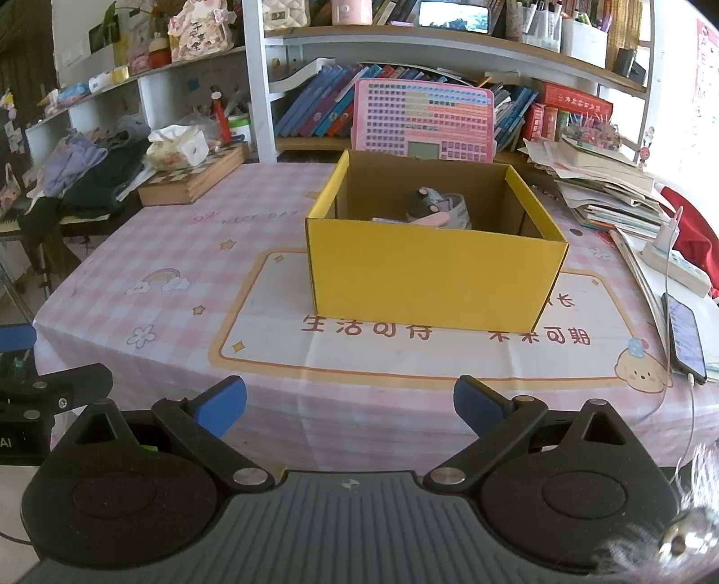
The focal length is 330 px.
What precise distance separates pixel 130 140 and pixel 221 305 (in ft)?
2.00

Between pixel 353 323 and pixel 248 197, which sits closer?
pixel 353 323

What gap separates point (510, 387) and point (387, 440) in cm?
12.6

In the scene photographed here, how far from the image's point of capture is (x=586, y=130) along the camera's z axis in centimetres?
59.1

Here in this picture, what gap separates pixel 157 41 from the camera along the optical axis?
0.59 m

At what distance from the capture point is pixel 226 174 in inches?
27.70

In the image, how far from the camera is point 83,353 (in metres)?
0.34

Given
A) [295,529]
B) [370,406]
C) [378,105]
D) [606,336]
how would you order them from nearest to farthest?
[295,529]
[370,406]
[606,336]
[378,105]

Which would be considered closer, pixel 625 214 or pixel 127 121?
pixel 625 214

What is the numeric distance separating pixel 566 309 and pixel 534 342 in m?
0.09

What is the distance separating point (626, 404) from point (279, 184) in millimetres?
672

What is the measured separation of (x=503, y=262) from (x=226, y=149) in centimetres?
70.0

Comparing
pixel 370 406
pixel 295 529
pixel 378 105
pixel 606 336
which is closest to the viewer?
pixel 295 529

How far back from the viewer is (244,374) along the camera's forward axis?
301 millimetres

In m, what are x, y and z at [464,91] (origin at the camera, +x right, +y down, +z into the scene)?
(0.259, -0.459, 0.605)

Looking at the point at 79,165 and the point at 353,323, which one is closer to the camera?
the point at 353,323

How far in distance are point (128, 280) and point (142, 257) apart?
0.06 metres

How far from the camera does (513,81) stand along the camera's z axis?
24.78 inches

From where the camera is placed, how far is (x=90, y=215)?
0.57 metres

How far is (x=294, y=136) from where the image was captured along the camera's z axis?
78.0cm

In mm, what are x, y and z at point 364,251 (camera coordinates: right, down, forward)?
(15, -42, 289)

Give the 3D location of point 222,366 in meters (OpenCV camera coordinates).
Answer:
(-0.121, 0.065, 0.307)

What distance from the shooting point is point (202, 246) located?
0.47 metres
